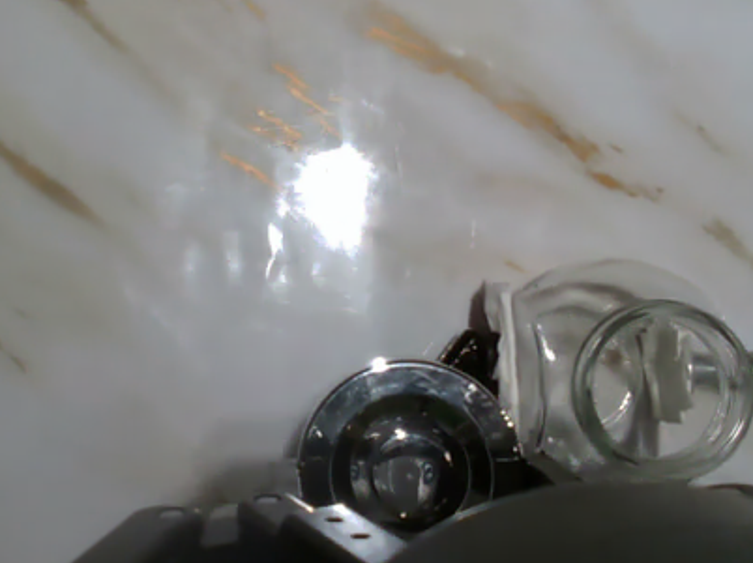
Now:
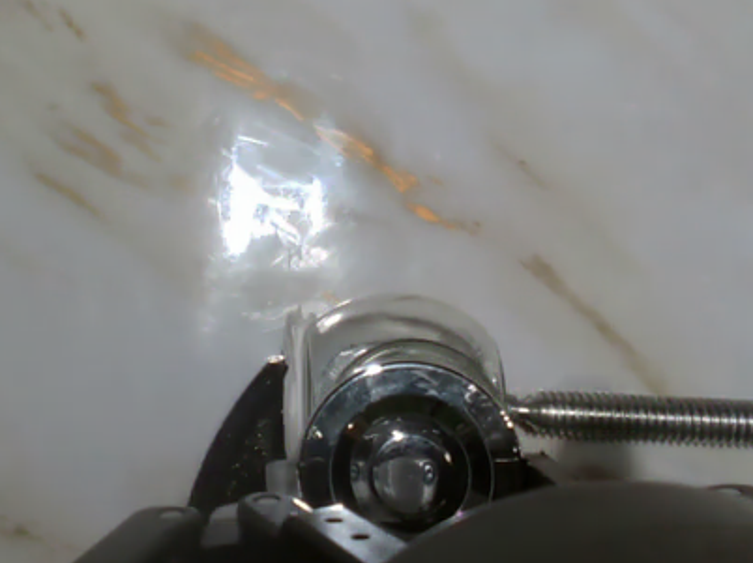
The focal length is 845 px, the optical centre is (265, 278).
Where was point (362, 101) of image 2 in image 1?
[539, 72]
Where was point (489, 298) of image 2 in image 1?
[672, 263]
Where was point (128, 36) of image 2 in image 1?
[305, 14]
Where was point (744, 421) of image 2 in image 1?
out of view
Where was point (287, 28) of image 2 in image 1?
[463, 2]
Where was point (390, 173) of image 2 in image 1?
[570, 142]
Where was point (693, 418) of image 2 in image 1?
out of view
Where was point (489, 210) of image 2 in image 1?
[670, 176]
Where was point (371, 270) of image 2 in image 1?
[554, 238]
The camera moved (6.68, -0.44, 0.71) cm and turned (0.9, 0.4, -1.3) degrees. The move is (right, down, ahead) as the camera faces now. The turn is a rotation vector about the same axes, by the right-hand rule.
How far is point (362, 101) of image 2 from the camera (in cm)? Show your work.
In image 1: (539, 72)
Lens distortion: small
Corrected for the turn = (539, 72) rotated by (-0.9, -0.4, 1.3) degrees = (536, 93)
Shift in x = 536 - 362 = 174 px
Pixels from centre = 536 - 265 = 271 px
Depth = (focal length * move right - pixels from centre * move ahead) / shift = (845 * 6.68 - 271 * 0.71) / 174 = (5644.6 - 192.41) / 174 = 5452.19 / 174 = 31.3 cm
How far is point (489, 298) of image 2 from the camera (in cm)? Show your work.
In image 1: (672, 263)
Lens distortion: small
Corrected for the turn = (672, 263) rotated by (-0.9, -0.4, 1.3) degrees = (665, 285)
Shift in x = 665 - 489 = 176 px
Pixels from centre = 665 - 265 = 400 px
Depth = (focal length * move right - pixels from centre * move ahead) / shift = (845 * 6.68 - 400 * 0.71) / 176 = (5644.6 - 284) / 176 = 5360.6 / 176 = 30.5 cm
